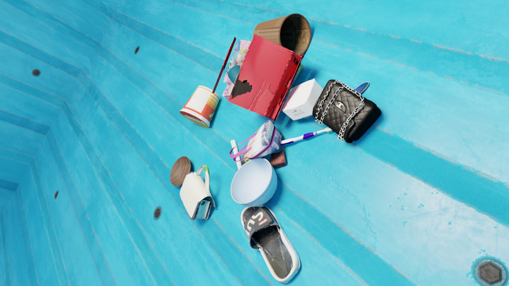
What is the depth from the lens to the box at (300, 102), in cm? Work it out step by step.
Edge pixels: (312, 78), (295, 120)
Real size parallel to the image plane ≈ 13.3 cm
Apparent size = sqrt((312 - 295)^2 + (120 - 78)^2) = 45 px
Focal length ≈ 360 px
Distance = focal length * real size / apparent size = 360 * 13.3 / 45 = 106.4 cm
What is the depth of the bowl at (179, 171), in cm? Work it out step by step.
Edge pixels: (188, 158), (171, 183)
Real size parallel to the image plane ≈ 11.6 cm
Apparent size = sqrt((188 - 171)^2 + (183 - 158)^2) = 30 px
Distance = focal length * real size / apparent size = 360 * 11.6 / 30 = 139.2 cm
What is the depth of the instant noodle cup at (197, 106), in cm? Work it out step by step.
Edge pixels: (215, 92), (193, 122)
Real size parallel to the image plane ≈ 14.0 cm
Apparent size = sqrt((215 - 193)^2 + (122 - 92)^2) = 37 px
Distance = focal length * real size / apparent size = 360 * 14.0 / 37 = 136.2 cm
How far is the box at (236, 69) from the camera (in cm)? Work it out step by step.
Edge pixels: (244, 40), (222, 96)
Real size parallel to the image plane ≈ 22.5 cm
Apparent size = sqrt((244 - 222)^2 + (96 - 40)^2) = 60 px
Distance = focal length * real size / apparent size = 360 * 22.5 / 60 = 135.0 cm
